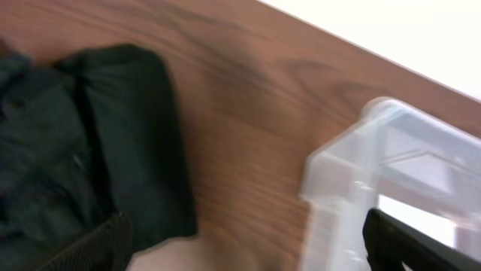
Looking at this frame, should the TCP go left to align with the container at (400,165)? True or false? False
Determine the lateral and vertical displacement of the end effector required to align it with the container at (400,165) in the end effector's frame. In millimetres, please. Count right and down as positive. (192, 89)
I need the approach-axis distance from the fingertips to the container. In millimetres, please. 178
